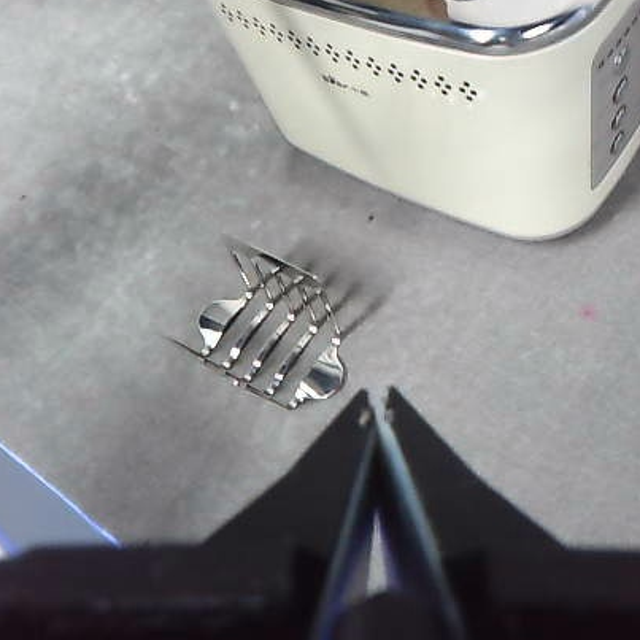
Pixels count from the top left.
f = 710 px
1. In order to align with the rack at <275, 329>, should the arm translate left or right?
I'm going with left.
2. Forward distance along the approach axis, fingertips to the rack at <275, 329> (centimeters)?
Something like 32.0 centimeters.
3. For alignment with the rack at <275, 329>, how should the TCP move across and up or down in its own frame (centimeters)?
It's 6.8 centimeters left and 13.5 centimeters down.
